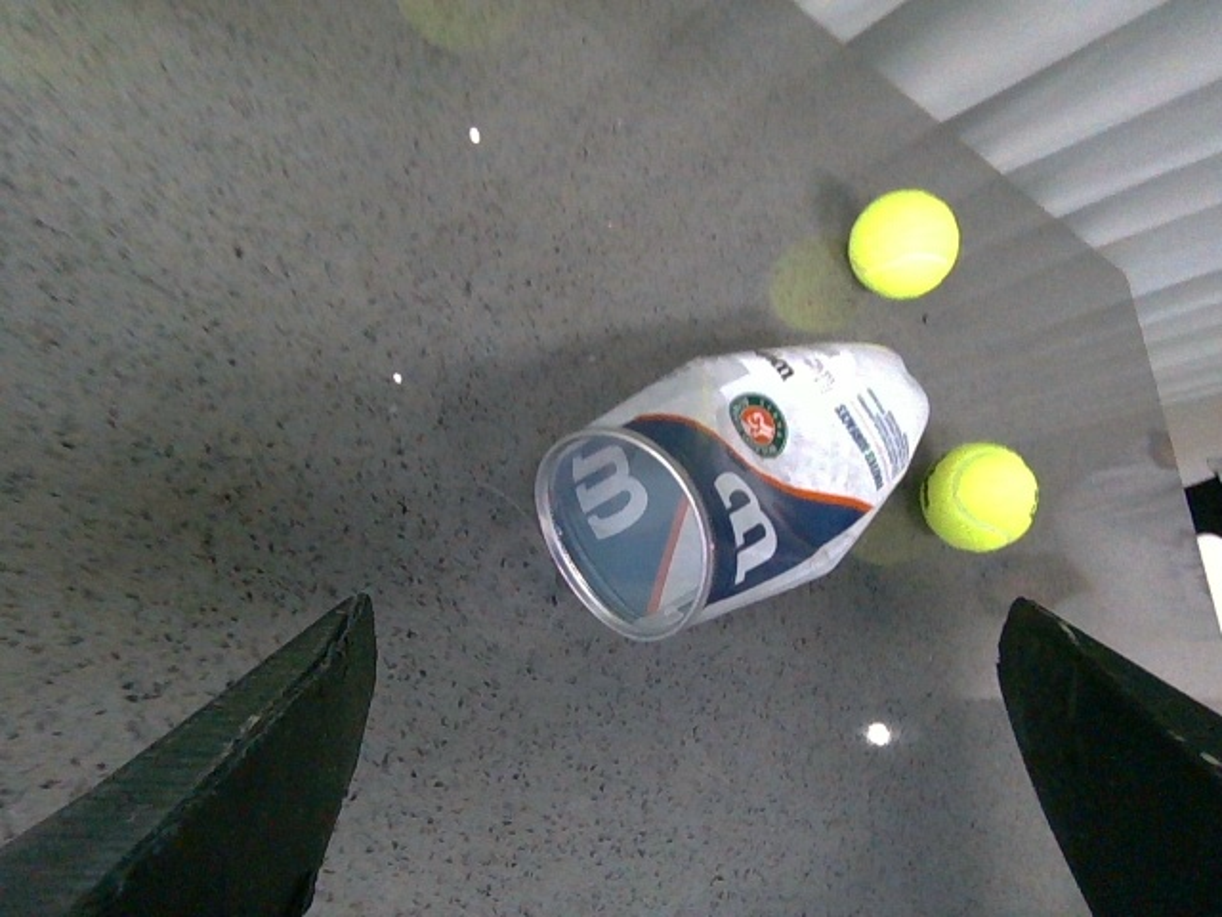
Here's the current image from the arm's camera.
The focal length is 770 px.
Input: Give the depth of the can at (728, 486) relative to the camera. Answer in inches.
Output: approximately 9.8 inches
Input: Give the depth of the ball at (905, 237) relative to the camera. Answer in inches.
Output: approximately 18.2 inches
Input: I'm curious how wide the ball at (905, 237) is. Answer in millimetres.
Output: approximately 64 millimetres
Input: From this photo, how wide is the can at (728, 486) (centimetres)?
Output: approximately 8.6 centimetres
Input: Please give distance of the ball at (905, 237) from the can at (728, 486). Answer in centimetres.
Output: approximately 29.4 centimetres
